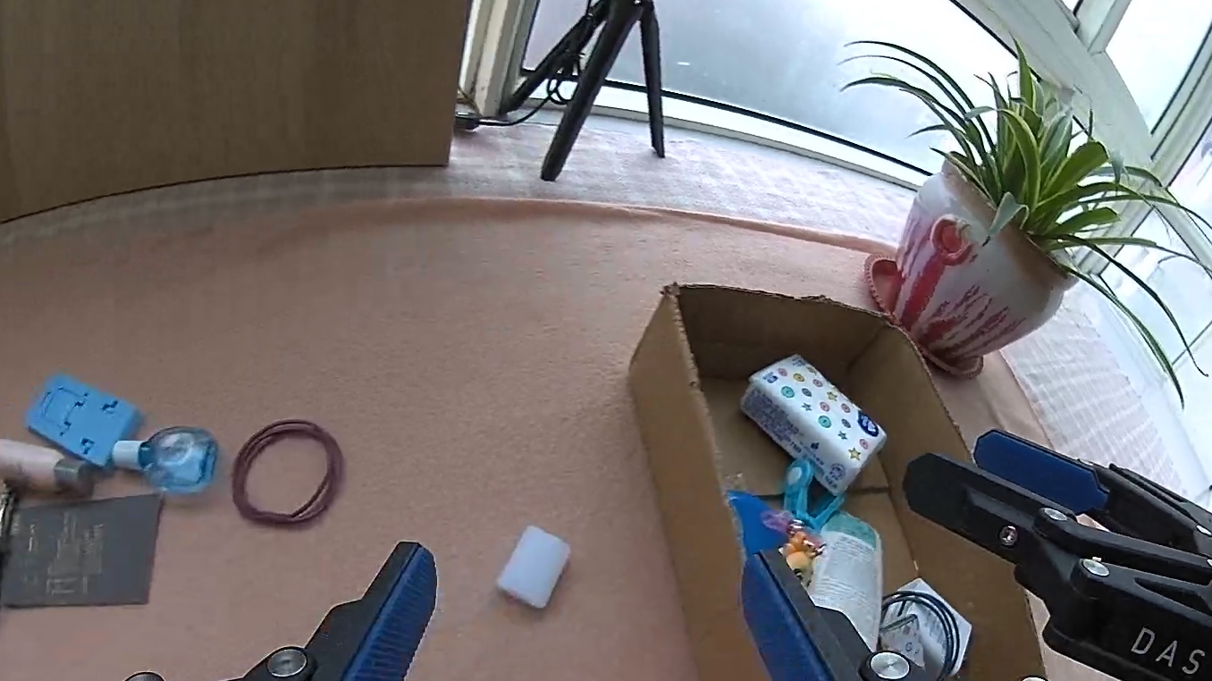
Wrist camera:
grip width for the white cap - 2.3cm
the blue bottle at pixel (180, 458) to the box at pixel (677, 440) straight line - 21.9cm
